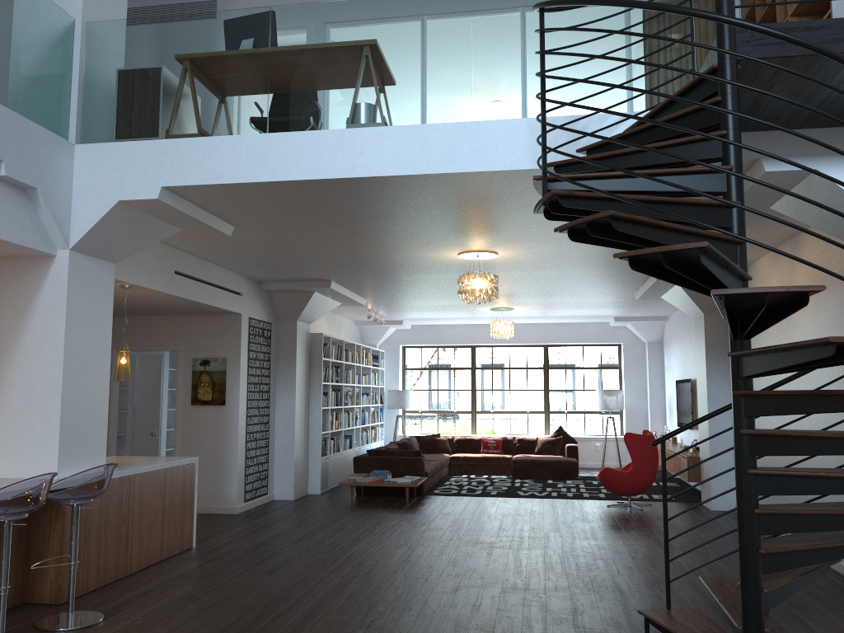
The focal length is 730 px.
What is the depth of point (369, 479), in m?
10.26
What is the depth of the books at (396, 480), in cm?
1020.0
